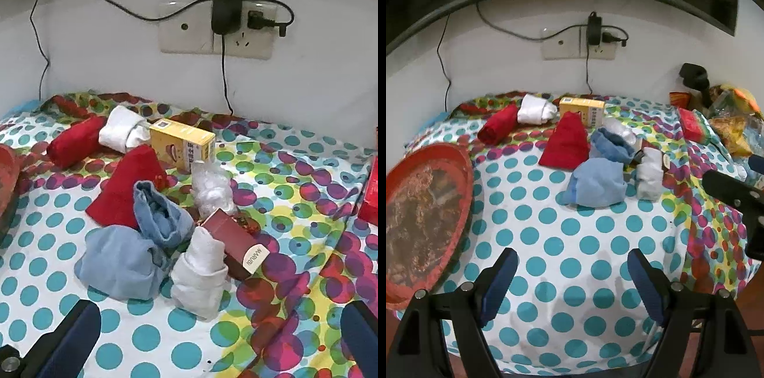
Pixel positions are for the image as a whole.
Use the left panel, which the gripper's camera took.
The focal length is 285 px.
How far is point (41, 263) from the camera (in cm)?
26.4
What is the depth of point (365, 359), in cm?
8.3
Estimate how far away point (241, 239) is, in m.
0.248
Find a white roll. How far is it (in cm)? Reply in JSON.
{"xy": [122, 130], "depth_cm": 36.4}
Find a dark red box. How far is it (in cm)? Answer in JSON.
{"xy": [237, 243], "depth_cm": 24.5}
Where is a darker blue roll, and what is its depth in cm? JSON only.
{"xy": [158, 216], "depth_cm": 24.4}
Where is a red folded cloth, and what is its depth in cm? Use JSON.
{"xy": [126, 182], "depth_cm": 28.9}
